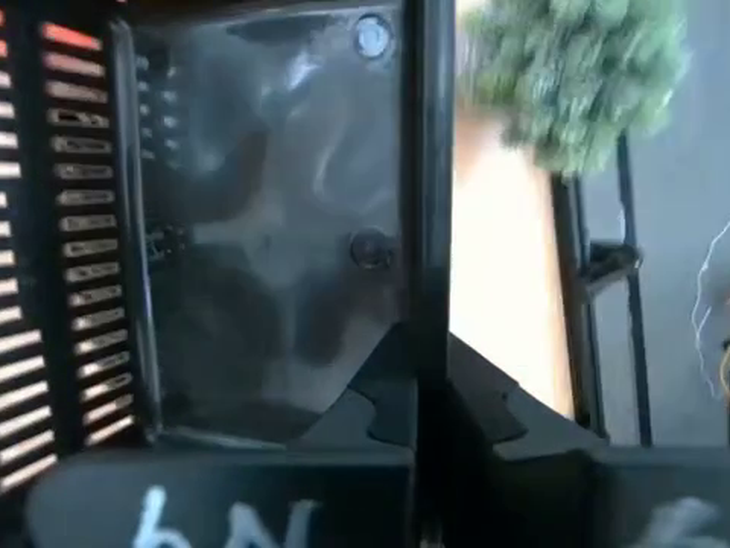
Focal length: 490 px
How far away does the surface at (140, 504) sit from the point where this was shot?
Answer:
The surface at (140, 504) sits about 3.4 centimetres away.
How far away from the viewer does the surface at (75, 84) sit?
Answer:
Roughly 19.0 centimetres from the viewpoint.
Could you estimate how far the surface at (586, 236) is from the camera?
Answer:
Around 46.5 centimetres.
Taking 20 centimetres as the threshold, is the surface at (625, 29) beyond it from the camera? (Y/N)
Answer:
Y
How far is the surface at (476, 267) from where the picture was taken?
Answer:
The camera is 43.0 centimetres from the surface at (476, 267).
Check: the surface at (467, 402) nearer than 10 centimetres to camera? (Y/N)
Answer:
Y
